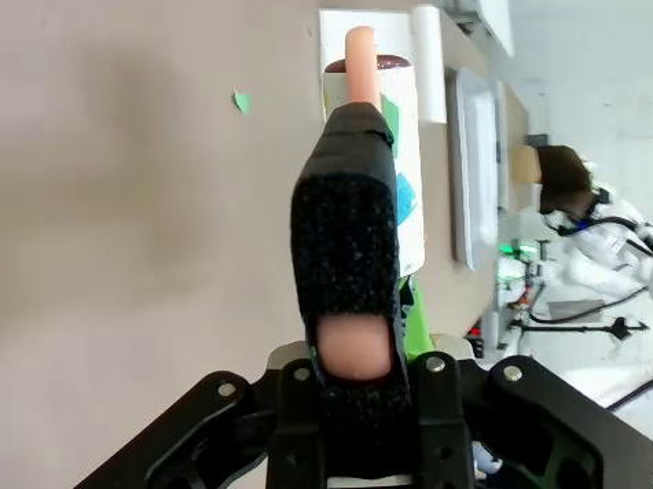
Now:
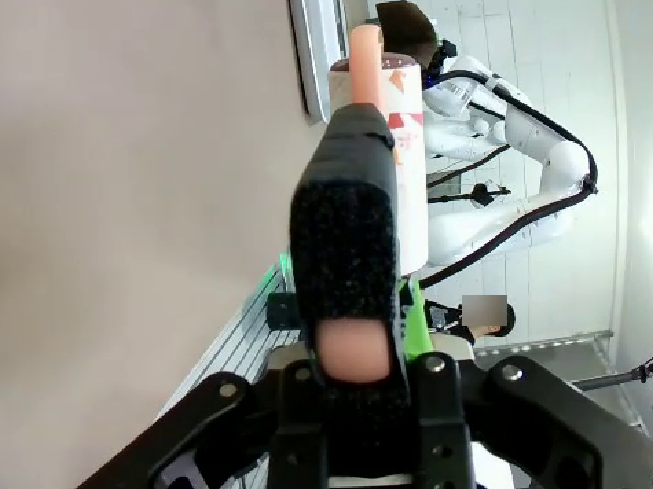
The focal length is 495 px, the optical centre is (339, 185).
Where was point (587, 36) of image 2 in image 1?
out of view
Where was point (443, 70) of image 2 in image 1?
[595, 215]
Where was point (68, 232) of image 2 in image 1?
hidden
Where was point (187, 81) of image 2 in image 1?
hidden
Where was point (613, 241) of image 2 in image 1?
out of view
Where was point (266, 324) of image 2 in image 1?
hidden
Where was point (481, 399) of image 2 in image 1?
on the gripper
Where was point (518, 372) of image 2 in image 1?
on the gripper
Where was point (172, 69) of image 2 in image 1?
hidden
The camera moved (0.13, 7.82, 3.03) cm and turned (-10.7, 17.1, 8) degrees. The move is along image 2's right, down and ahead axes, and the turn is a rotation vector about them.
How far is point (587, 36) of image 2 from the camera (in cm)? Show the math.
Match in image 1: out of view, so can't triangulate
Depth by eye ≈ 373.4 cm
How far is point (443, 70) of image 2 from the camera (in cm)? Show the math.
Match in image 1: (595, 215)
Lens distortion: too large to triangulate
Depth by eye ≈ 125.4 cm
